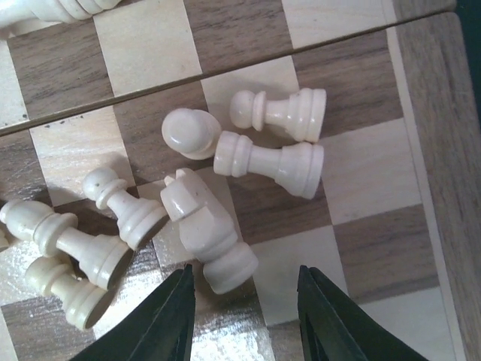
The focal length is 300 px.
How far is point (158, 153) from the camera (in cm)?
9.9
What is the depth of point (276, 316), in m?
0.10
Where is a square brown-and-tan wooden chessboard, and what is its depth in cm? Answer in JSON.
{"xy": [389, 226], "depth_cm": 9.8}
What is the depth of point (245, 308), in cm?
10.3
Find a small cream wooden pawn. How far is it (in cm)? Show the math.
Position in the image: (86, 301)
Endpoints: (28, 268), (102, 315)
Size in pixels = sqrt((102 - 28)^2 + (315 - 268)^2) = 88 px
Actual size ≈ 2.8 cm
Distance = focal length * actual size / size in pixels = 300 * 2.8 / 88 = 9.5 cm
